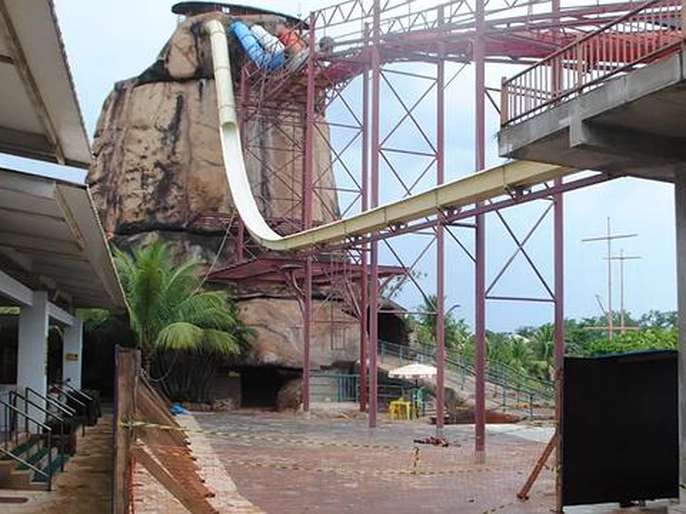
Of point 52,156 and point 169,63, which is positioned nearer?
point 52,156

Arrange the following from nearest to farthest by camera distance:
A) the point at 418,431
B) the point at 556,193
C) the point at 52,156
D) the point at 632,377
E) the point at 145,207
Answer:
the point at 52,156
the point at 632,377
the point at 556,193
the point at 418,431
the point at 145,207

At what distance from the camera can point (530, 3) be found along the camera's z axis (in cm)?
1941

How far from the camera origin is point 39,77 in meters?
6.16

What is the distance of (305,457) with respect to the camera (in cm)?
1668

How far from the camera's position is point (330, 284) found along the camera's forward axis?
31919 millimetres

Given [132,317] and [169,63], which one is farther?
[169,63]

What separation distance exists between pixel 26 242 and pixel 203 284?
74.0ft

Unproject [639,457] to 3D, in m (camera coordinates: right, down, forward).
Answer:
(3.68, 2.49, 10.91)

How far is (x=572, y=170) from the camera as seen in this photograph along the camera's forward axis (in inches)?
493

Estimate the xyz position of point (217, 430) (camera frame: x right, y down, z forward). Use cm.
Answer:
(-321, 446, 2239)

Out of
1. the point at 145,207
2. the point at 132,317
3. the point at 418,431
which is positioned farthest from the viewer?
the point at 145,207

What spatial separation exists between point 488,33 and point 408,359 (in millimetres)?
20280

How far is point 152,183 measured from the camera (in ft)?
133

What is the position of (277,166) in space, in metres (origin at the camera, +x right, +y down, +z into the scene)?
(-3.17, -4.42, 42.58)

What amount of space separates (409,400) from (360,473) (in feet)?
61.4

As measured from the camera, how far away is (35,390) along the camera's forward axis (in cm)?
1530

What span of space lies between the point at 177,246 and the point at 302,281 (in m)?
7.39

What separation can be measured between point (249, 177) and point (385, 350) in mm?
10731

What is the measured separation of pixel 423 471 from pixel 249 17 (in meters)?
32.5

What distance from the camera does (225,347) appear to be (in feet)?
101

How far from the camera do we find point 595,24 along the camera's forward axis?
19.3 metres

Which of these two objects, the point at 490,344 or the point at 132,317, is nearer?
the point at 132,317
